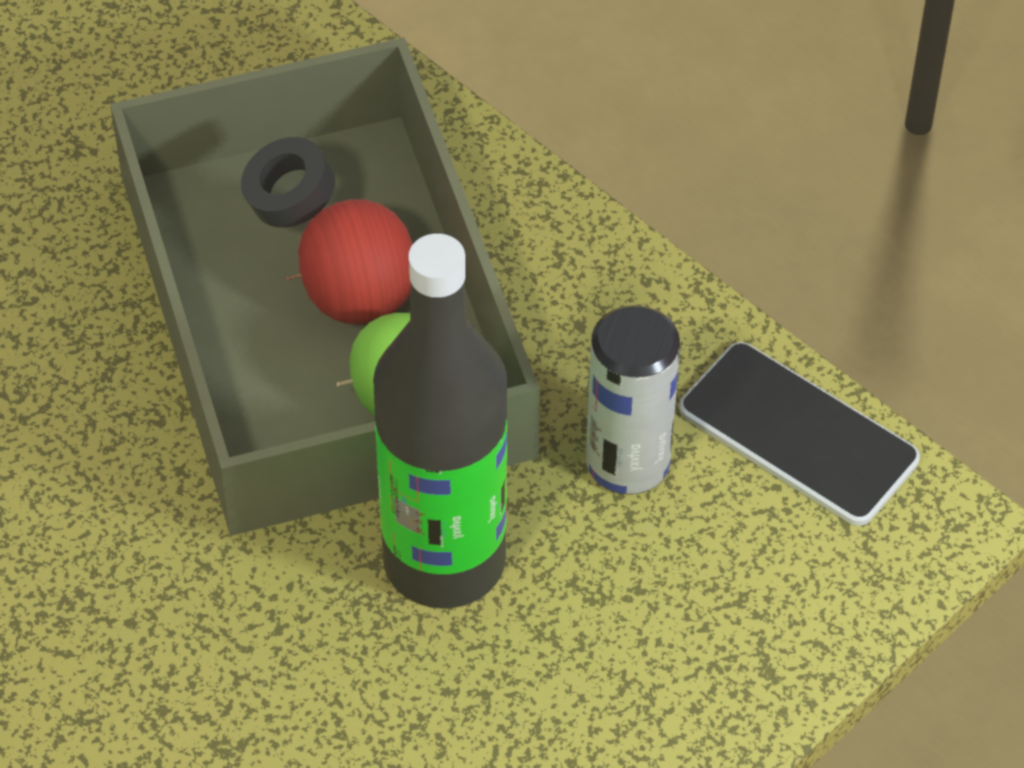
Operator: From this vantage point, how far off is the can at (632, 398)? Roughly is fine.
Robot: 1.8 m
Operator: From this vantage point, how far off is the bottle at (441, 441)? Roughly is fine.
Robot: 1.7 m
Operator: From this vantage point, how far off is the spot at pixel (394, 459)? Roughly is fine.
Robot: 1.8 m
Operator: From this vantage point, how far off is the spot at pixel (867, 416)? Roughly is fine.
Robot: 2.0 m
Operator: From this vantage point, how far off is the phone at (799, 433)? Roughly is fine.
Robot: 1.9 m
